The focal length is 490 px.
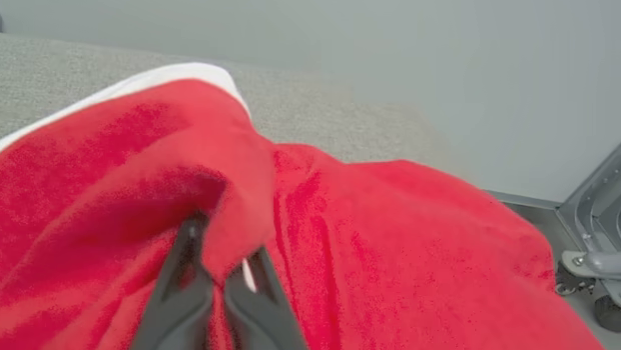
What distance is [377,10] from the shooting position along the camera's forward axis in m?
0.644

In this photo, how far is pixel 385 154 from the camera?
1.137ft

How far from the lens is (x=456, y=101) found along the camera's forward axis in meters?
0.767

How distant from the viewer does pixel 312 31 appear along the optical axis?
64.4 centimetres

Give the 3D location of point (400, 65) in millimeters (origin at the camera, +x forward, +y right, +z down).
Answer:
(704, 118, -148)

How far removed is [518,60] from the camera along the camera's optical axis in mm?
727

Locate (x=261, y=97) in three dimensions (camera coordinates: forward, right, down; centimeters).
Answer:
(34.6, -3.6, -5.4)

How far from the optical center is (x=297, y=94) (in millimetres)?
373

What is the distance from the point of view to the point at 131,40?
1.965 feet

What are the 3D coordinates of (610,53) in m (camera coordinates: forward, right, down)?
(0.751, 0.404, -0.165)

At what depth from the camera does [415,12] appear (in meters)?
0.657

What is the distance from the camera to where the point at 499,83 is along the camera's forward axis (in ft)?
2.454
